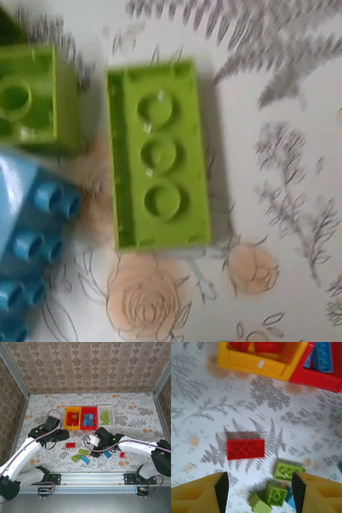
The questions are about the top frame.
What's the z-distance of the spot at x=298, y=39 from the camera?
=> 16.6 centimetres
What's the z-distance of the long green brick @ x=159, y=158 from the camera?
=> 15.5 centimetres
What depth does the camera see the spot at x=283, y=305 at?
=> 14.6 centimetres
